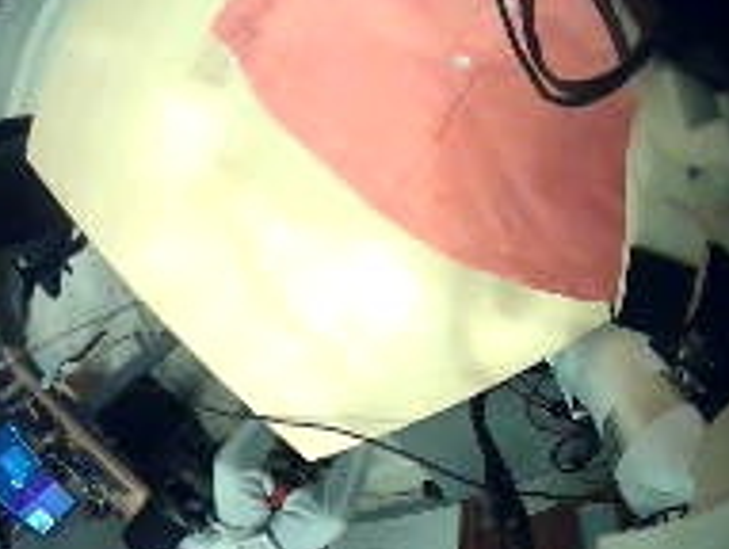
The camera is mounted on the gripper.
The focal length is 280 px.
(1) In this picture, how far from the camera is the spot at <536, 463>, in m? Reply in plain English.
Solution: The spot at <536, 463> lies at roughly 0.543 metres from the camera.
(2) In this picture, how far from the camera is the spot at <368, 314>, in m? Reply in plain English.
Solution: The spot at <368, 314> lies at roughly 0.294 metres from the camera.
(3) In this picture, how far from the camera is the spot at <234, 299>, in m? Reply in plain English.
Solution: The spot at <234, 299> lies at roughly 0.315 metres from the camera.
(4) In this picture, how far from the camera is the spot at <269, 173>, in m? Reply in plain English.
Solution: The spot at <269, 173> lies at roughly 0.265 metres from the camera.
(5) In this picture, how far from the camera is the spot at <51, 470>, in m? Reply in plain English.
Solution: The spot at <51, 470> lies at roughly 0.710 metres from the camera.
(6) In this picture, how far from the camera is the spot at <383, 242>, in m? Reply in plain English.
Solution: The spot at <383, 242> lies at roughly 0.270 metres from the camera.
